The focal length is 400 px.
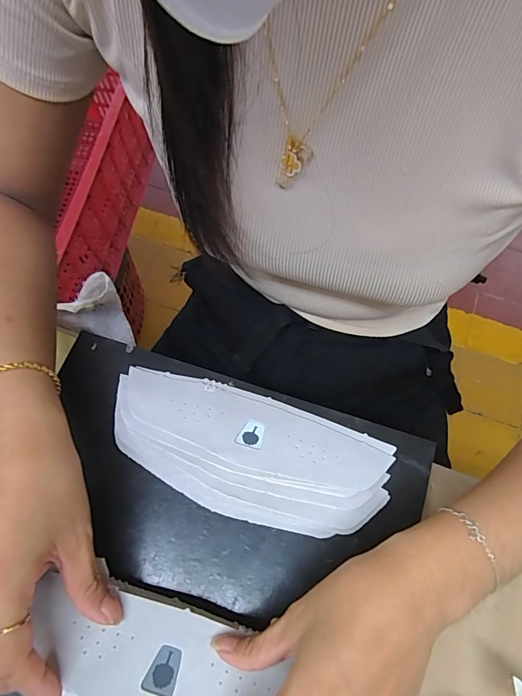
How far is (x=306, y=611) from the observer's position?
0.636 feet

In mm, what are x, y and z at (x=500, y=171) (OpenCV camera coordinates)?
(119, -86, 197)

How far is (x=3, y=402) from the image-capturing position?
23.6 cm

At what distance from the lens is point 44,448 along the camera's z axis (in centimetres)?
22.5

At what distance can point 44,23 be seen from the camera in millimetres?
236

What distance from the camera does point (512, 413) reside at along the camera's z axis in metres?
1.078

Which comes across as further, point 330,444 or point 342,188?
point 330,444

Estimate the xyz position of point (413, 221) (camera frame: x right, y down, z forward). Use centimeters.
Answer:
(8.6, -7.0, 22.5)

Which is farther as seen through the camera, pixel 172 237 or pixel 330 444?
pixel 172 237

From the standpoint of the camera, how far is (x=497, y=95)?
176mm

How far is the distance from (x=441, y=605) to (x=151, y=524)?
193 mm

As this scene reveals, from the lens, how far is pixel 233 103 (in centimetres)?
21.5

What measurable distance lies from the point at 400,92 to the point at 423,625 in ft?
0.828

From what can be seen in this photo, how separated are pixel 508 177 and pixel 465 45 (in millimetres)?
63

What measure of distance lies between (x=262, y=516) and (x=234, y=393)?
9.0cm

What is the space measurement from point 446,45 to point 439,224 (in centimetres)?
8.0

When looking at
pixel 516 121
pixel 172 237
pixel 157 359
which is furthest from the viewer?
pixel 172 237

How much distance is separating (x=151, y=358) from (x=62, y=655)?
201 mm

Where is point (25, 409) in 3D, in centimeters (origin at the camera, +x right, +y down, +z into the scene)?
(-13.2, 3.6, 23.3)

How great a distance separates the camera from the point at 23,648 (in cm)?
18.8

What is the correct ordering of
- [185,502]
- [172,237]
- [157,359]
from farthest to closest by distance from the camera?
[172,237], [157,359], [185,502]

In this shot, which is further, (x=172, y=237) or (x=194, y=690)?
(x=172, y=237)

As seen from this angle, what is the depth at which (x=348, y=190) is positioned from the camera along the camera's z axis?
0.729 ft
